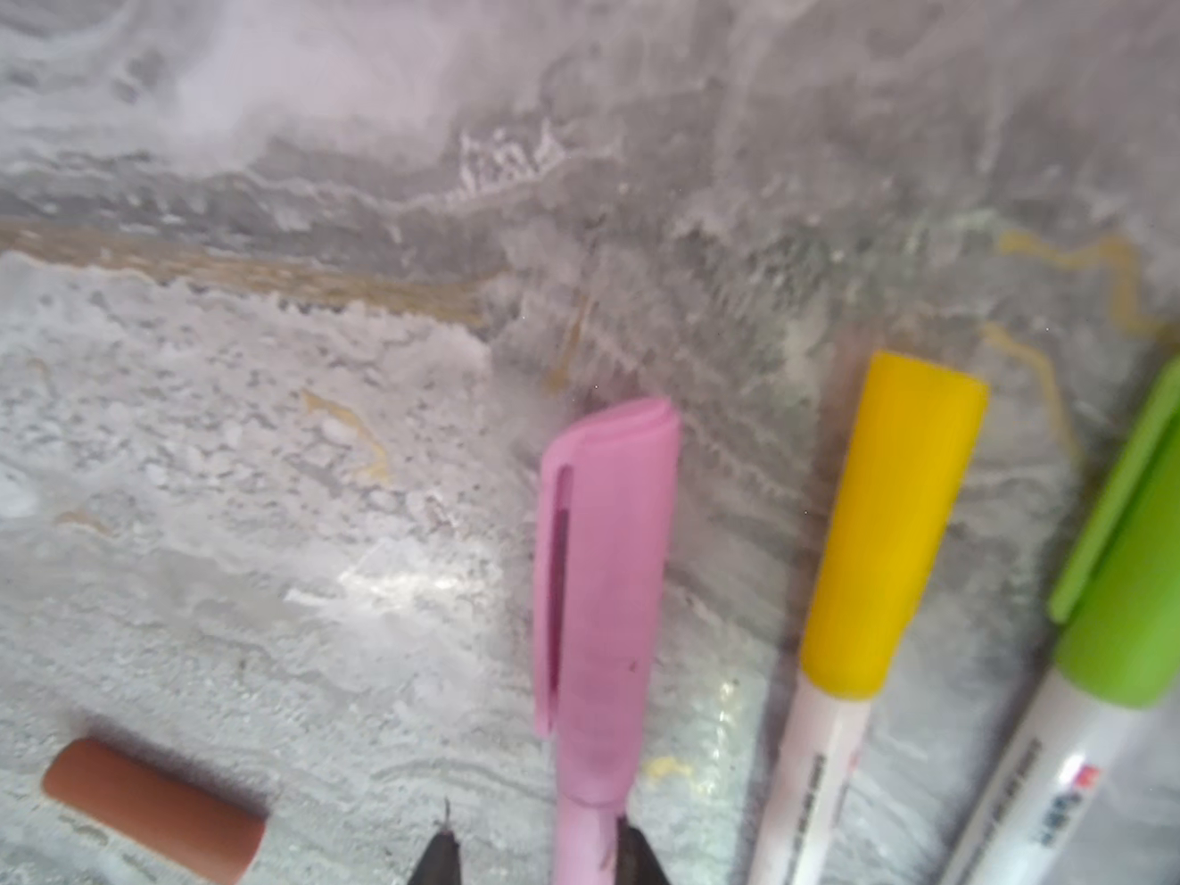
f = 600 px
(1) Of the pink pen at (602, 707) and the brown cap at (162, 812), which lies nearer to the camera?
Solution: The pink pen
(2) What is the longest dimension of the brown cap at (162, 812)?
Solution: 1.7 in
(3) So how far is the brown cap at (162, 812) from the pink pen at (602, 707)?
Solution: 3.6 in
